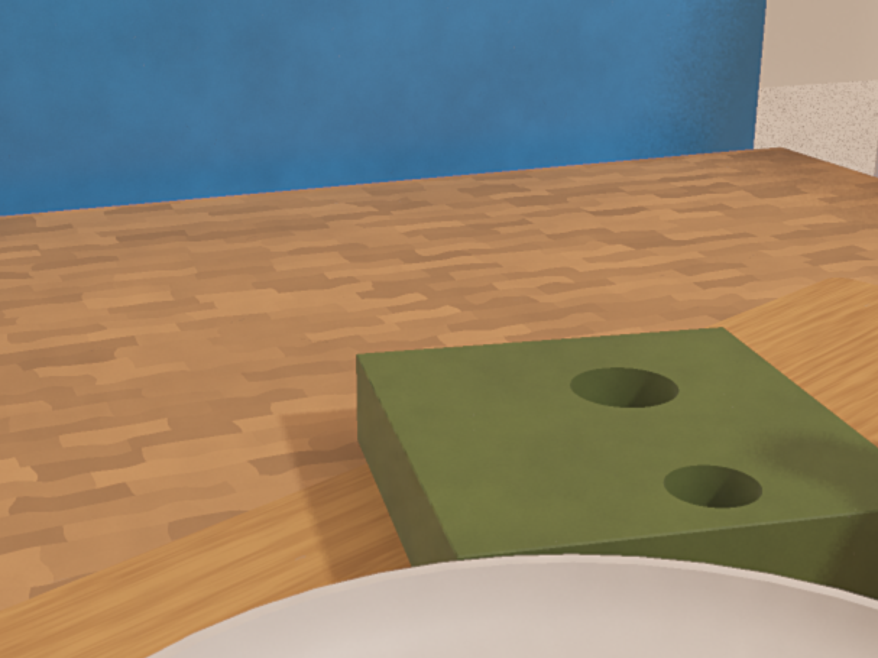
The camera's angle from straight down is 71 deg.
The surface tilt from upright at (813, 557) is 0 deg.
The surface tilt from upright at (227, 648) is 8 deg.
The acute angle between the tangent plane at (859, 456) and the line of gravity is 90 deg.
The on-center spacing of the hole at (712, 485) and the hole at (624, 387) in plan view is 0.076 m.
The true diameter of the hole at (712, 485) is 0.028 m.
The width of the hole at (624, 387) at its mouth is 0.036 m.
